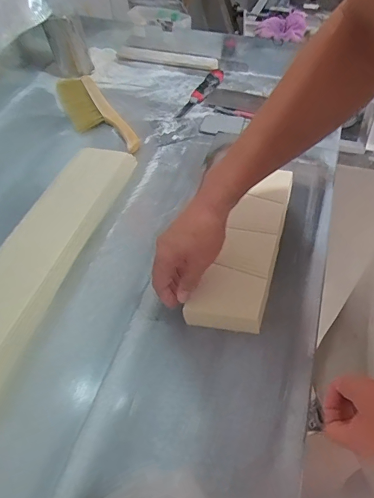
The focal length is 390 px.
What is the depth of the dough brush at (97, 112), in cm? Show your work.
Edge pixels: (69, 78), (131, 154)
Real span parallel to the image plane: about 23.4 cm
Span in the image = sqrt((131 - 69)^2 + (154 - 78)^2) = 98 px
Depth = focal length * real span / span in the image = 390 * 23.4 / 98 = 93.1 cm
